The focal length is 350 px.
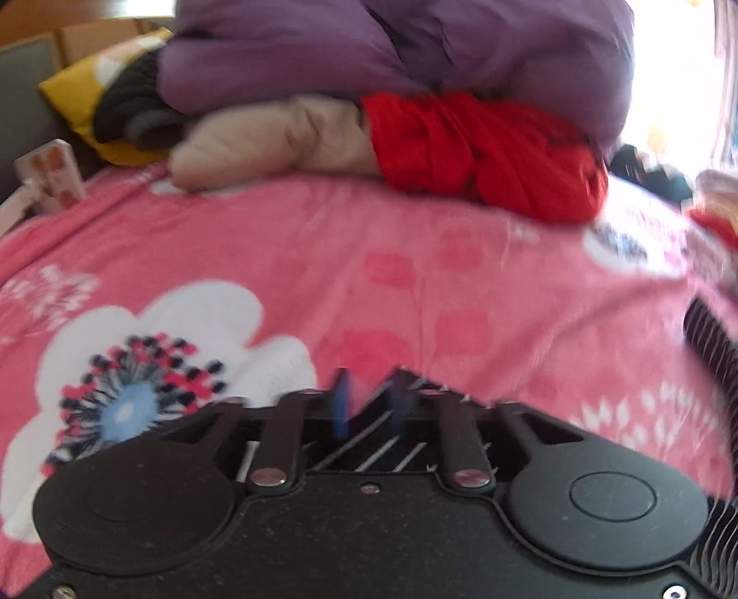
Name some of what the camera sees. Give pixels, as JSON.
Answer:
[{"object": "yellow pillow", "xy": [88, 92]}, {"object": "small box", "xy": [51, 171]}]

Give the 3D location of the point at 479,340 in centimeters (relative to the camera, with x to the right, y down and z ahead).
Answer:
(6.9, 2.8, 21.3)

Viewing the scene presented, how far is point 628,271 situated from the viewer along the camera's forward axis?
1.014 feet

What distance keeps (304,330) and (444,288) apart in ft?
0.357

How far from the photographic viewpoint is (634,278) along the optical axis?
28.6 centimetres

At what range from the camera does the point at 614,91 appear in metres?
0.312

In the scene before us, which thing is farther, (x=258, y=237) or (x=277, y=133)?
(x=277, y=133)

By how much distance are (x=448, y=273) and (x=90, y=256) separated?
12.84 inches

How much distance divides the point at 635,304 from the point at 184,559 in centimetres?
36.3

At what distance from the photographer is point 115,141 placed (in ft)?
1.319

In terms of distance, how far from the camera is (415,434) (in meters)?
0.092

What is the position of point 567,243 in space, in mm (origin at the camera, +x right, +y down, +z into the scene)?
(225, -62, 347)

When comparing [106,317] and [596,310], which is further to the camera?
[596,310]

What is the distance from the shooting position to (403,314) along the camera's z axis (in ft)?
0.744

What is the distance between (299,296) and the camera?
231 mm

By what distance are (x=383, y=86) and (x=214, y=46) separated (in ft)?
0.725

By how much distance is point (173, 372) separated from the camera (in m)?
0.168

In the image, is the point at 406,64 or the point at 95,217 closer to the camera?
the point at 95,217
